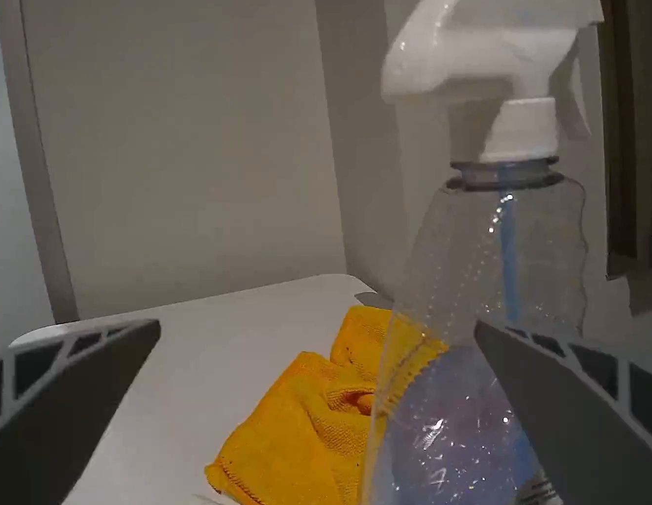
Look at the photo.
Operator: Of the spot at pixel x=337, y=77 and the spot at pixel x=355, y=423, which has the smaller depth?
[A] the spot at pixel x=337, y=77
[B] the spot at pixel x=355, y=423
Robot: B
Operator: Work out how much farther the spot at pixel x=642, y=252 lies from the camera than the spot at pixel x=445, y=441 does.
[A] 1.282 metres
[B] 0.439 metres
[C] 0.750 metres
[D] 0.257 metres
Robot: B
Operator: Give me the range from the camera to the spot at pixel x=522, y=180.
[A] 0.128 metres
[B] 0.249 metres
Robot: A
Operator: how far away is the spot at pixel x=273, y=273 from the spot at pixel x=337, y=77
[A] 0.325 metres
[B] 0.168 metres
Robot: A
Operator: Estimate how far from the lens the spot at pixel x=274, y=451 is.
[A] 0.338 metres
[B] 0.205 metres
Robot: A
Operator: Quick one: depth of the spot at pixel x=273, y=273?
[A] 0.448 metres
[B] 0.257 metres
[C] 0.780 metres
Robot: C
